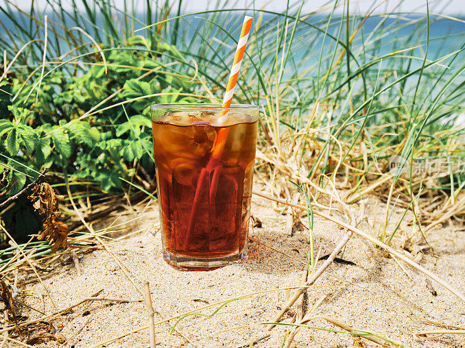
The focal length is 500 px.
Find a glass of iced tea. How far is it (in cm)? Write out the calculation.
Pixel: (204, 181)
Opposite edges: (203, 269), (204, 105)
Span in pixels = √((204 − 203)² + (269 − 105)²) = 164 px
Real span ≈ 13.4 cm
Distance from the camera = focal length × real span / span in pixels = 500 × 13.4 / 164 = 40.9 cm
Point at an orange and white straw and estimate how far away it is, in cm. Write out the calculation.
Pixel: (237, 61)
Opposite edges: (225, 106), (249, 16)
Span in pixels = √((249 − 225)² + (106 − 16)²) = 93 px
Real span ≈ 7.4 cm
Distance from the camera = focal length × real span / span in pixels = 500 × 7.4 / 93 = 39.8 cm
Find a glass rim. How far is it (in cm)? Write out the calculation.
Pixel: (203, 107)
Opposite edges: (151, 105), (258, 107)
Span in pixels = √((258 − 151)² + (107 − 105)²) = 107 px
Real span ≈ 8.5 cm
Distance from the camera = focal length × real span / span in pixels = 500 × 8.5 / 107 = 39.7 cm
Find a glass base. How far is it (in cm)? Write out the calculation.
Pixel: (201, 262)
Opposite edges: (166, 262), (243, 261)
Span in pixels = √((243 − 166)² + (262 − 261)²) = 77 px
Real span ≈ 6.4 cm
Distance from the camera = focal length × real span / span in pixels = 500 × 6.4 / 77 = 41.6 cm
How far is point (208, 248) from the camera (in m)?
0.413
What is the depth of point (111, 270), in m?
0.421
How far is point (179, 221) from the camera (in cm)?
41.1
